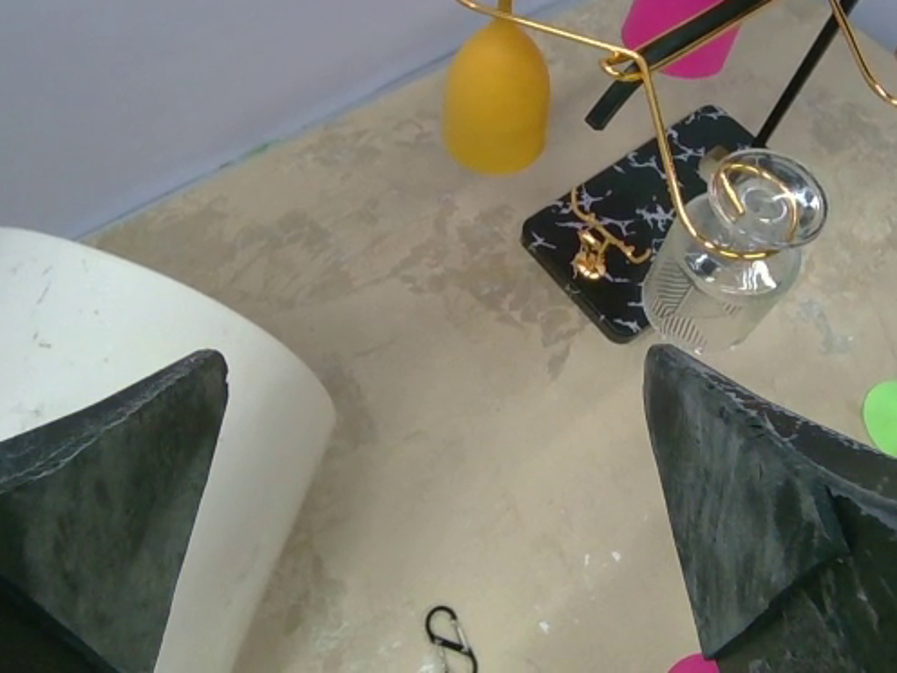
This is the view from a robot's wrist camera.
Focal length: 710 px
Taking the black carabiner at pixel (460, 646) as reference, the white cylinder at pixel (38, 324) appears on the left side in the photo.
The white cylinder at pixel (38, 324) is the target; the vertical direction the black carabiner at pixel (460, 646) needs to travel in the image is up.
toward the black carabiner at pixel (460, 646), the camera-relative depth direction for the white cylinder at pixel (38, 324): farther
